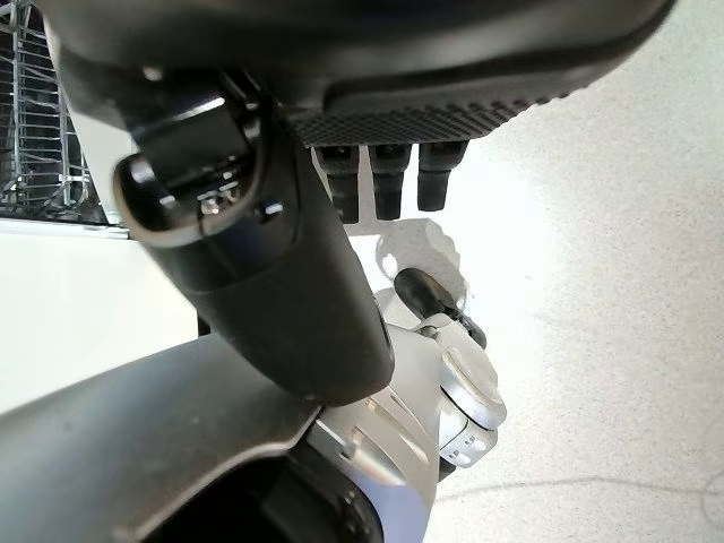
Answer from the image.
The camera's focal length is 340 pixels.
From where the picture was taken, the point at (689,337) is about 0.547 m away.
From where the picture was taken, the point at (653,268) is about 0.553 m away.
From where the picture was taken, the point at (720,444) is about 0.547 m away.
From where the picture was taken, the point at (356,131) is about 0.078 m away.
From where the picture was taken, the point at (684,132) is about 0.531 m away.
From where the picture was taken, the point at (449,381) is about 0.288 m away.
